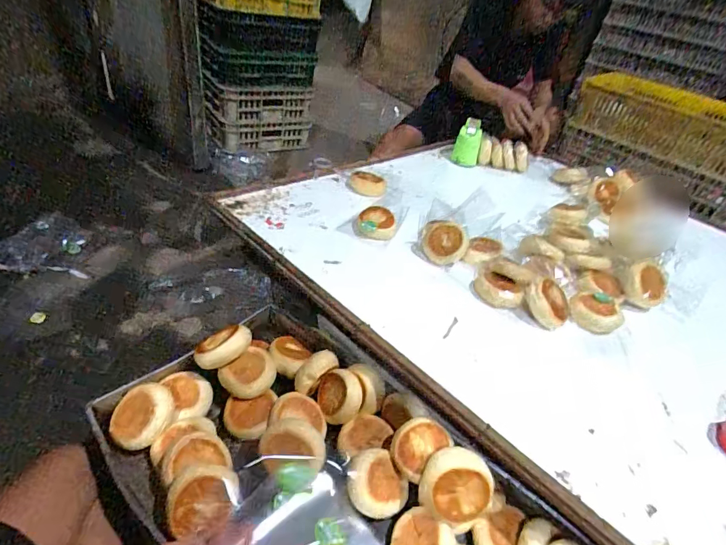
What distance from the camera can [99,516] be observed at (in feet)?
2.046

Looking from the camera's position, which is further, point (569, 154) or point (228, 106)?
point (228, 106)

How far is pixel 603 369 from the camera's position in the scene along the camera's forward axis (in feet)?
2.521

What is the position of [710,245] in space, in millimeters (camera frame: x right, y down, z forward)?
(826, -64, 997)

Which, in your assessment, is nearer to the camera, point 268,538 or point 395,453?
point 268,538

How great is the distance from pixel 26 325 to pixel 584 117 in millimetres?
1863

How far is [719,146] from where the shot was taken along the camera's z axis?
4.439ft

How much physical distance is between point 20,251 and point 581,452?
142.5 centimetres

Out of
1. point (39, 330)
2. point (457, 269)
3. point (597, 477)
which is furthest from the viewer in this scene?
point (39, 330)

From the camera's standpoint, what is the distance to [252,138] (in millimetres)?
2151

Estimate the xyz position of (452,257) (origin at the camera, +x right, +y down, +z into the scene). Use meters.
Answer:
(0.204, -0.033, 0.951)

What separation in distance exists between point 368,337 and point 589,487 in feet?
1.264

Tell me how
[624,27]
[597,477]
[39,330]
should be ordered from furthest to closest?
[624,27] > [39,330] > [597,477]

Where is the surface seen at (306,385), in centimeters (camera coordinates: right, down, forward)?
(-10.2, 20.4, 75.6)

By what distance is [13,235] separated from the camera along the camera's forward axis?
1160 mm

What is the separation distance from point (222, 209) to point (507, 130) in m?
1.102

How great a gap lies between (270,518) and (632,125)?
64.76 inches

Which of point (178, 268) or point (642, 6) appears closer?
point (178, 268)

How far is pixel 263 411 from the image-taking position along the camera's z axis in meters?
0.740

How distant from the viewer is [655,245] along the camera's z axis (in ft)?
3.181

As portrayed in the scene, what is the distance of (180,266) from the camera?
4.184ft

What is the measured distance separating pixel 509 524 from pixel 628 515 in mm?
164

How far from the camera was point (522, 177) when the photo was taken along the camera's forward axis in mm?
1511
